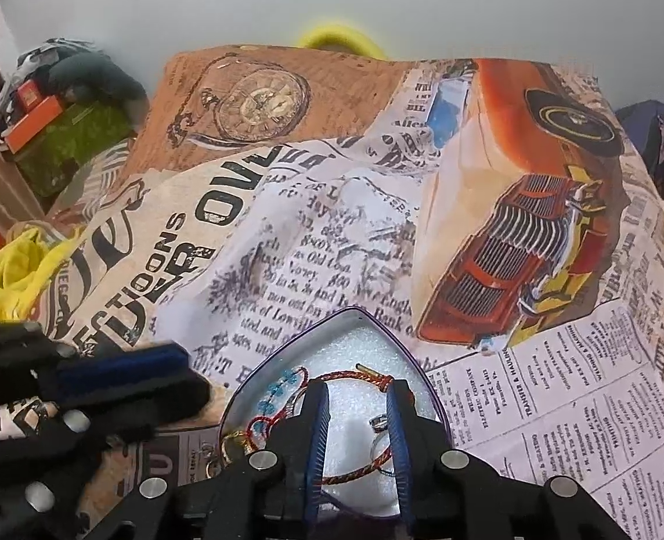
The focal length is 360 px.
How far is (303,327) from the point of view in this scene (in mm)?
200

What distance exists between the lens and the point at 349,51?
3.577 ft

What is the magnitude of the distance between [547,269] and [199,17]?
1.462m

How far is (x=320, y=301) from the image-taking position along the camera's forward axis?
0.204 metres

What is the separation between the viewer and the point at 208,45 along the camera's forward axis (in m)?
1.158

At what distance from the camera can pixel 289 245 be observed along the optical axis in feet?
0.752

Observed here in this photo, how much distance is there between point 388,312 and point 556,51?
4.131 ft

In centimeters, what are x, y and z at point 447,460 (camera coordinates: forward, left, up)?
(7.0, -2.6, -4.3)

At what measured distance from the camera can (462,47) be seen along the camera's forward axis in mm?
989

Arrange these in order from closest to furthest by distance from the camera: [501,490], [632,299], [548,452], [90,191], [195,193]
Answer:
[501,490], [548,452], [632,299], [195,193], [90,191]

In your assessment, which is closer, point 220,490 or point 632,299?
point 220,490

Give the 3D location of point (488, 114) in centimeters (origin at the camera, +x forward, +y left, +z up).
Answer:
(40.7, -20.0, 20.8)

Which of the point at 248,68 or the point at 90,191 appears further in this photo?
the point at 90,191

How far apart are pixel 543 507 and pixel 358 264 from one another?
0.558 feet

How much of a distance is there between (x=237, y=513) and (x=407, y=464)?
0.135 ft

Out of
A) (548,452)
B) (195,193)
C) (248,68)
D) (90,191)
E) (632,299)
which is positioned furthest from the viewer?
(90,191)

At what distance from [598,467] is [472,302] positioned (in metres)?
0.118

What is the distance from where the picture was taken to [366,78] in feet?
1.792

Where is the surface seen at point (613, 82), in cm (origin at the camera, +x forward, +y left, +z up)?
(85.6, -98.4, 71.6)

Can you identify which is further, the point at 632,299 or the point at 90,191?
the point at 90,191

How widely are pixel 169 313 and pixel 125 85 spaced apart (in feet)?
5.208

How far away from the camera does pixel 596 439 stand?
0.121 m

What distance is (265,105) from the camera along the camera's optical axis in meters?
0.446
